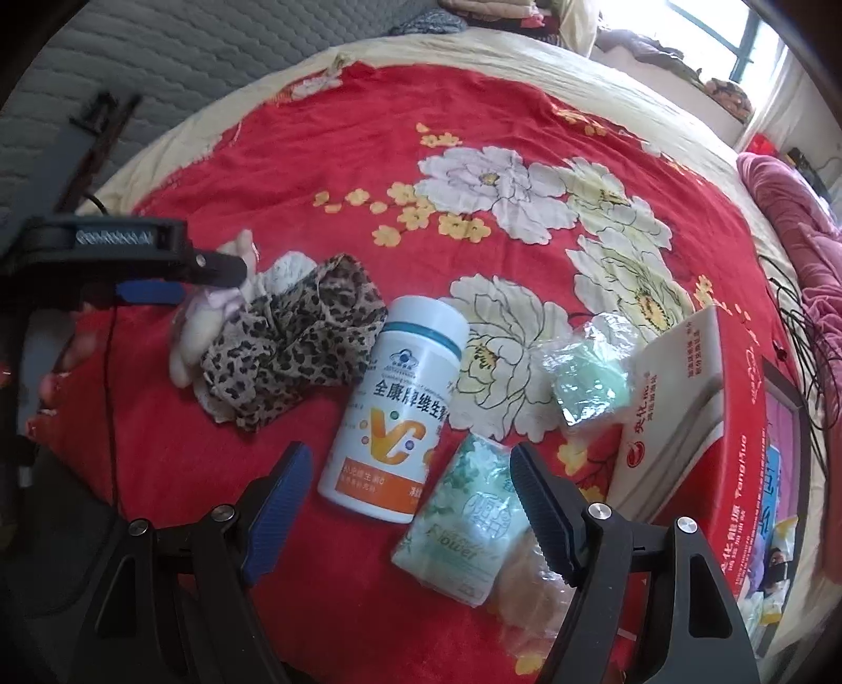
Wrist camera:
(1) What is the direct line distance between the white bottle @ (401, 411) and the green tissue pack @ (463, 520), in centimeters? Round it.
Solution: about 6 cm
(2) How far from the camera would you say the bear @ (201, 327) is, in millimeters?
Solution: about 138 mm
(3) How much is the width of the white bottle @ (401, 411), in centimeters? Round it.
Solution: about 4 cm
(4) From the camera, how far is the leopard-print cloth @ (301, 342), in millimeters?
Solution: about 147 mm
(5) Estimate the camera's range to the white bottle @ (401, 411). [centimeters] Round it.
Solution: about 14 cm
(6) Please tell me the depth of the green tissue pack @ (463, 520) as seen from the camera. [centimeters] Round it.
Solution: about 14 cm
